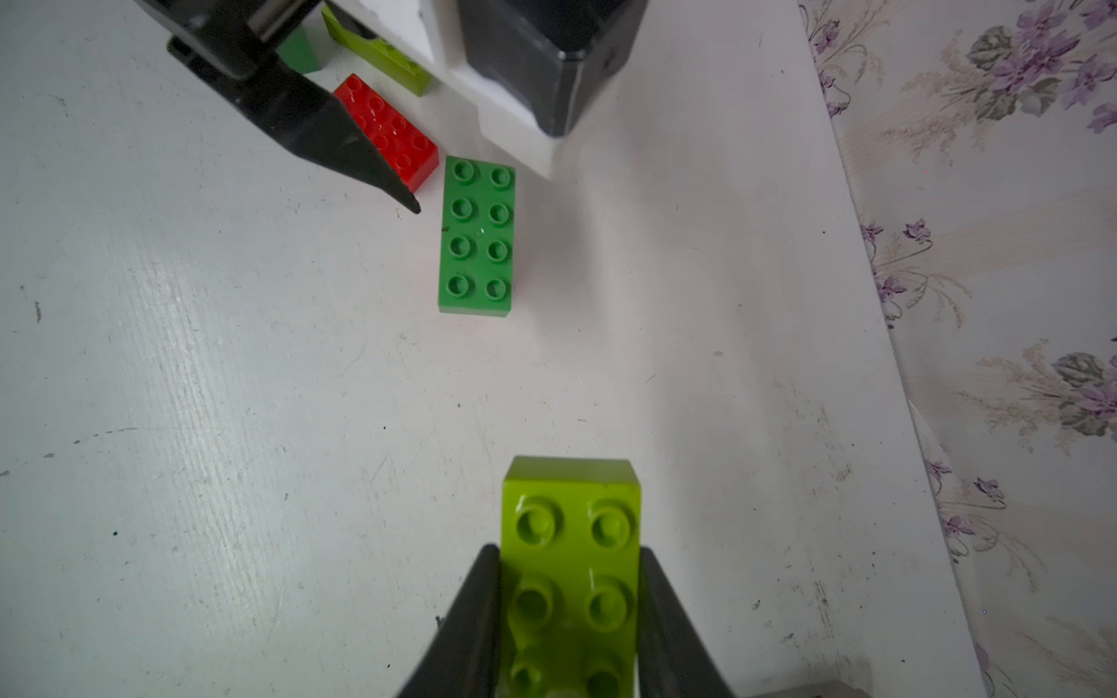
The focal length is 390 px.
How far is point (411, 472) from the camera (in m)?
0.250
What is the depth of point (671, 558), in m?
0.293
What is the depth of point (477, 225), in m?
0.188
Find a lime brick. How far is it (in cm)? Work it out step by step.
Position in the image: (572, 502)
Edge pixels: (501, 576), (637, 580)
Size in the image = sqrt((637 - 501)^2 + (580 - 576)^2) = 136 px
Physical size: about 2.8 cm
Distance from the camera = focal length * physical size / size in the image = 390 * 2.8 / 136 = 8.0 cm
